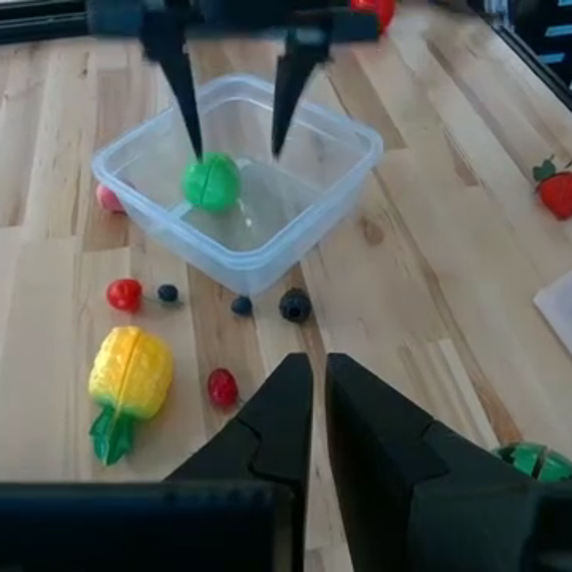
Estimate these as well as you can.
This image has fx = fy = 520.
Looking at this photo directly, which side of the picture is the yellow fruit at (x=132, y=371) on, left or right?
left

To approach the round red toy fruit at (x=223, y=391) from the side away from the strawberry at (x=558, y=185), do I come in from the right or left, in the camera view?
left

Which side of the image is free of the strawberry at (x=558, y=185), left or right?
left

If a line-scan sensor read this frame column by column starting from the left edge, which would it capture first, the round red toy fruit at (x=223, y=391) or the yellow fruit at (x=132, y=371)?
the yellow fruit

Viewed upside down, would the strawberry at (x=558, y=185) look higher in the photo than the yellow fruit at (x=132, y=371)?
no

